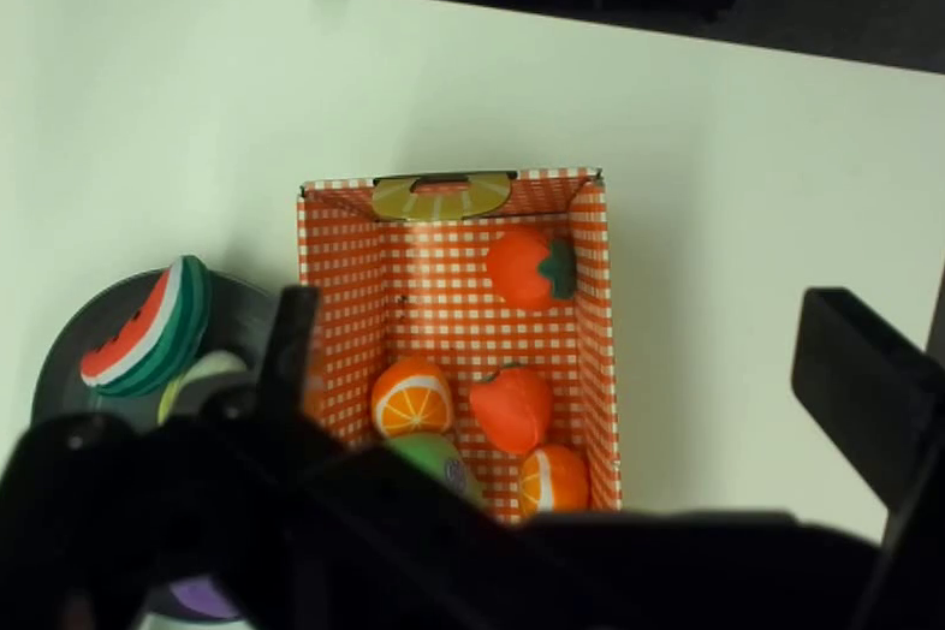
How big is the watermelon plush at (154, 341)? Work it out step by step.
Actual size ≈ 10.5 cm
Edges: (104, 395), (210, 283)
Size in pixels = √((210 - 104)² + (395 - 283)²) = 154 px
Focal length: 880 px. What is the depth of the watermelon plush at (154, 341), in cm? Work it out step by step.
Depth = focal length · actual size / size in pixels = 880 · 10.5 / 154 = 60.0 cm
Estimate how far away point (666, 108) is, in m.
0.58
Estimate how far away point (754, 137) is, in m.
0.57
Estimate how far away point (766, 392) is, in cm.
57.3
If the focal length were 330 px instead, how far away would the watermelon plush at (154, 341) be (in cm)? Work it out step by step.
Depth = focal length · actual size / size in pixels = 330 · 10.5 / 154 = 22.5 cm
